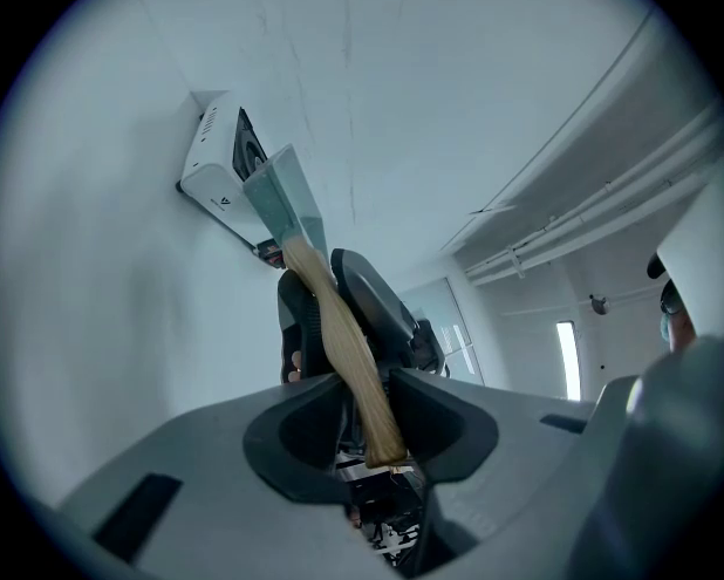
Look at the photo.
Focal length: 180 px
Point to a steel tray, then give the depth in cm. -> I don't see any steel tray in this image.
distance from camera to the wooden handle? Round it. -> 7 centimetres
